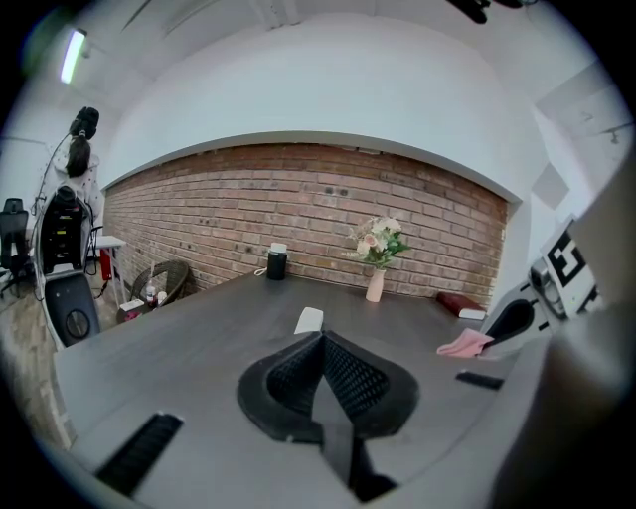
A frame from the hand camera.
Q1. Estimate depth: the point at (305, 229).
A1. 72.1 cm

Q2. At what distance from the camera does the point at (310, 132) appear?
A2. 54.4 cm

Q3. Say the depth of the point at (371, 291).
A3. 56.5 cm

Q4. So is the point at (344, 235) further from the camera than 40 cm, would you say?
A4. Yes

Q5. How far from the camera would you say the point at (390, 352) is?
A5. 27.9 cm

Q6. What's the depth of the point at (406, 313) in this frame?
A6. 47.9 cm

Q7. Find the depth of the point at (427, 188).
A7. 62.2 cm

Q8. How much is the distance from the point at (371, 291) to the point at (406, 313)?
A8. 15.7 cm

